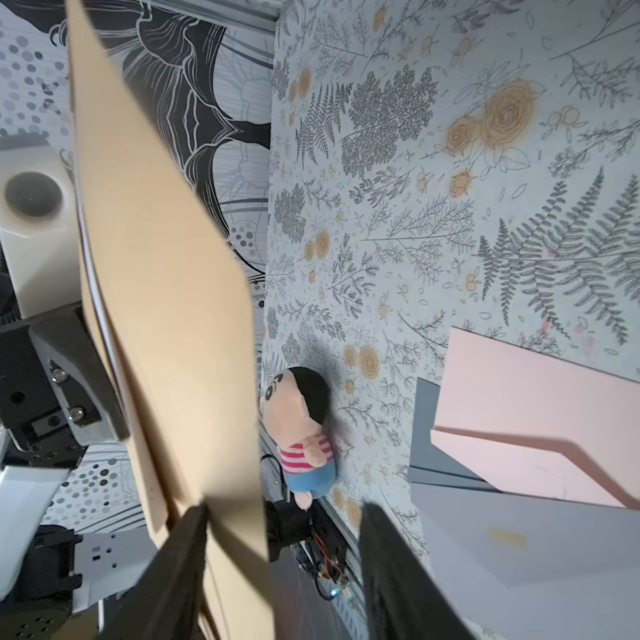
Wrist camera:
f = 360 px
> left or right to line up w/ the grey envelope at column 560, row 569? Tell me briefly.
Right, that's it.
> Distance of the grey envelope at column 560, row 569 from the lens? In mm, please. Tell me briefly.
Estimated at 241 millimeters.
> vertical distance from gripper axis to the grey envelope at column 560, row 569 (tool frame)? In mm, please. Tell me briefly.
160 millimeters down.
